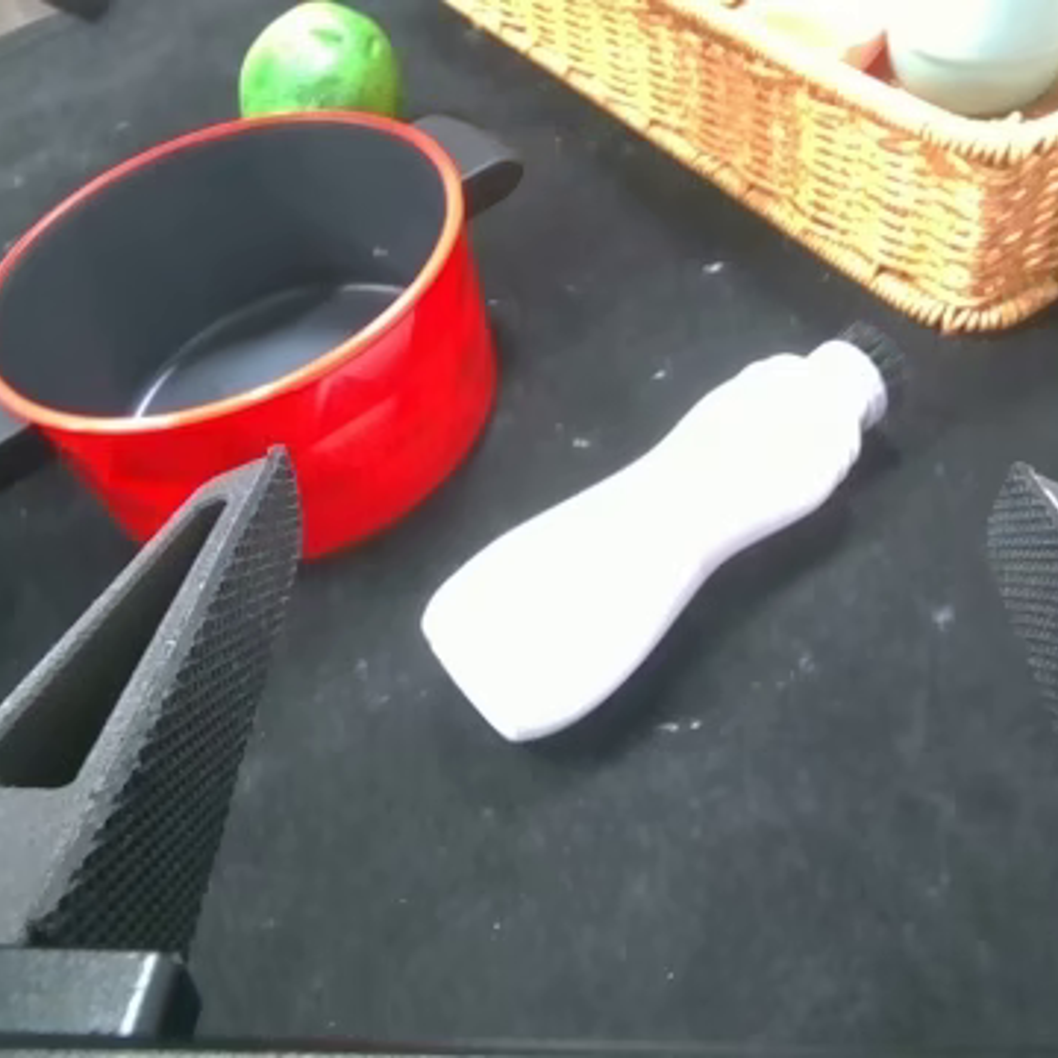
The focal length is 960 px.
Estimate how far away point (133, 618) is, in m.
0.096
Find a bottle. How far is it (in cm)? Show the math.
Location: (650, 545)
Endpoints: (463, 689), (873, 361)
Span in pixels = sqrt((873 - 463)^2 + (689 - 361)^2) = 525 px
Actual span: about 14.1 cm
Distance = focal length * actual span / span in pixels = 960 * 14.1 / 525 = 25.8 cm
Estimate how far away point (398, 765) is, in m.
0.242
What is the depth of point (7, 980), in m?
0.063
